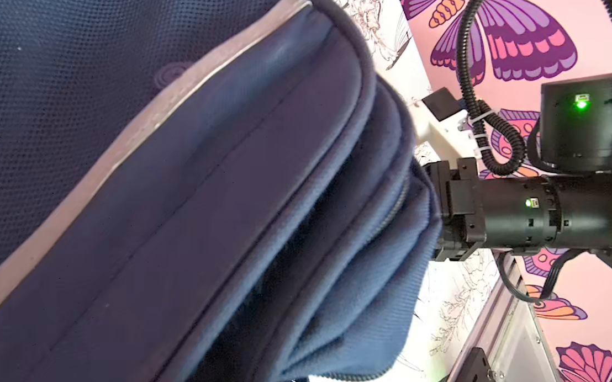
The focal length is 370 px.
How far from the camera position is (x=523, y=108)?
23.38 inches

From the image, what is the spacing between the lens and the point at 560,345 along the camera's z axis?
27.41 inches

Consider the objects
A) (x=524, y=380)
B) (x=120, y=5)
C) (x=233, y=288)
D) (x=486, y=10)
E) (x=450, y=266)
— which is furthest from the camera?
(x=524, y=380)

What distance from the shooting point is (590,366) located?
0.68 meters

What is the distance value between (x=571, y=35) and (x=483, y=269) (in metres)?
0.31

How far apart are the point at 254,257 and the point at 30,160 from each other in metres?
0.09

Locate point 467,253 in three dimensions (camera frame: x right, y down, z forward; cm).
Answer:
(12.2, 4.6, 31.6)

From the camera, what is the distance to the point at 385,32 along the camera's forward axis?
1.717ft

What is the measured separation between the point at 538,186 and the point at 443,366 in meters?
0.25

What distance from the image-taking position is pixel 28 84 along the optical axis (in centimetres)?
11.5

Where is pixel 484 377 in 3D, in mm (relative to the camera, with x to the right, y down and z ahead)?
(218, 221, 513)

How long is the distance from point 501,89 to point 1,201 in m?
0.64

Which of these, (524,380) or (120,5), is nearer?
(120,5)

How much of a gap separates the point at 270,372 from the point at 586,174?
31.6 cm

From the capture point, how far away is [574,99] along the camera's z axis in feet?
0.96

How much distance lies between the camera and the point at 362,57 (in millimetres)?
107

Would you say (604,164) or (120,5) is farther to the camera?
(604,164)

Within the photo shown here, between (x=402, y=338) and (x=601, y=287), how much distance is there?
66.1 centimetres

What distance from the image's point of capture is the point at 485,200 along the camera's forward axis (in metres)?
0.32

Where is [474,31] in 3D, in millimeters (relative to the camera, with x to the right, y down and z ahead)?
(239, -219, 589)

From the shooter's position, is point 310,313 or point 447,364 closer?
point 310,313

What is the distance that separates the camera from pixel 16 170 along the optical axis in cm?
10.9

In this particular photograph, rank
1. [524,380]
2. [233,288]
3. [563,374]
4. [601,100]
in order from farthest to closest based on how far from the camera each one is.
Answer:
[563,374], [524,380], [601,100], [233,288]
